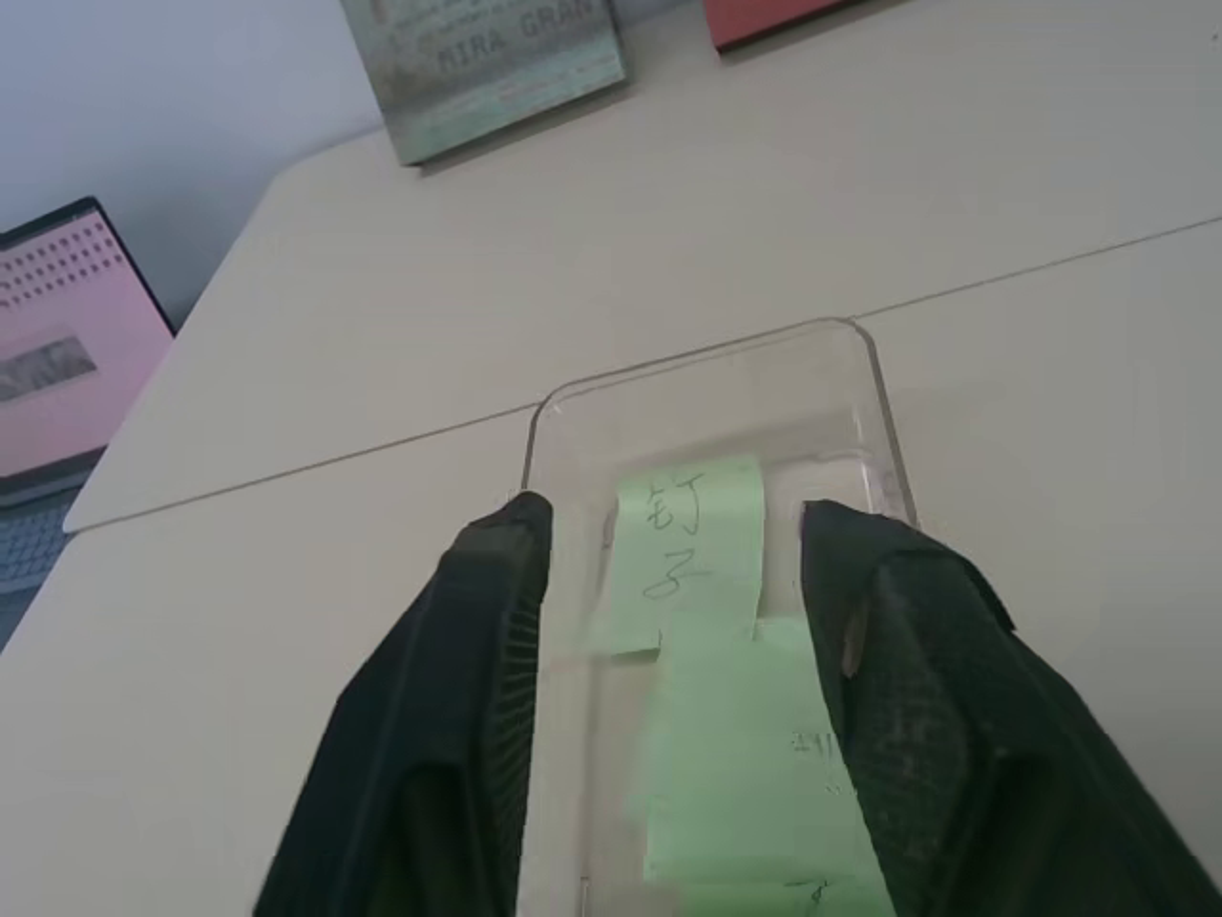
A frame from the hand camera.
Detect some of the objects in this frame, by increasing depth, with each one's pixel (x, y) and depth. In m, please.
- green sticky note: [688, 543]; 0.233 m
- grey book: [443, 75]; 0.492 m
- laptop: [83, 331]; 0.707 m

